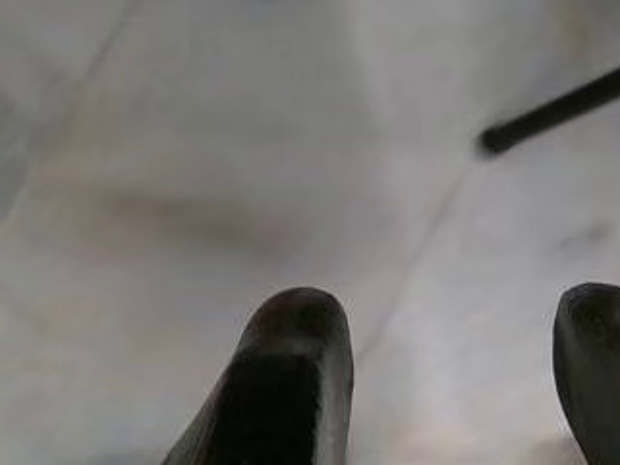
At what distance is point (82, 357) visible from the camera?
66.2cm

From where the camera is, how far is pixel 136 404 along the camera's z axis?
0.65 m

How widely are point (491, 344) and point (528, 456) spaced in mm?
96

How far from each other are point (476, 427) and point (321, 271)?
0.597ft

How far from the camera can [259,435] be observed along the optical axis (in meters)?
0.06

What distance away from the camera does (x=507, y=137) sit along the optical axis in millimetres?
635

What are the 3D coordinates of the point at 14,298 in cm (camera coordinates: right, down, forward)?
(-24.6, 5.5, 67.5)

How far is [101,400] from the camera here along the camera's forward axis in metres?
0.66

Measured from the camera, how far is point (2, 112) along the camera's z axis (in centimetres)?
70.4

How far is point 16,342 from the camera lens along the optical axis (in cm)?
66.9

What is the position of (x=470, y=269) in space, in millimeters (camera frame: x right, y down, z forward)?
(136, 31, 649)

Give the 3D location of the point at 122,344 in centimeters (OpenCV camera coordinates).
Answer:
(-15.4, 9.3, 66.1)

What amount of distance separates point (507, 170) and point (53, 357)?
0.41 meters

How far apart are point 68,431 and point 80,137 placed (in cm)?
24.8

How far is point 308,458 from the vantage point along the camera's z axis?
0.06 m

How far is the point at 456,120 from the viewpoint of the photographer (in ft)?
2.21

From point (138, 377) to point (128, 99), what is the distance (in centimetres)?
23.9
